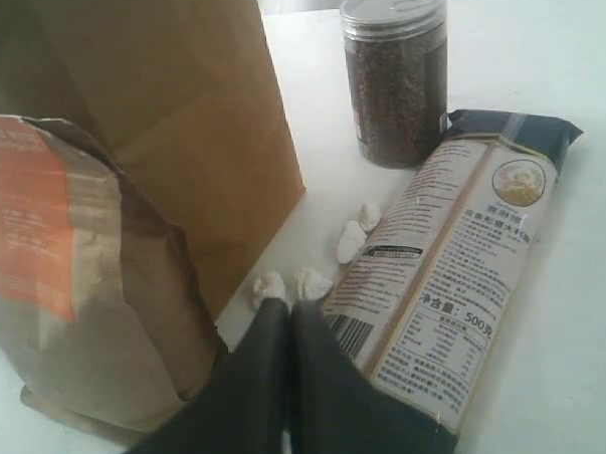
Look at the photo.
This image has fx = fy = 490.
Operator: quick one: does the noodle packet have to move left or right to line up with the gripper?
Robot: left
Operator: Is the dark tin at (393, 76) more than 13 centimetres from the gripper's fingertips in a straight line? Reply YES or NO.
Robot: YES
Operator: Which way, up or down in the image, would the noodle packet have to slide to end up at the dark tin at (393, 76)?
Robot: up
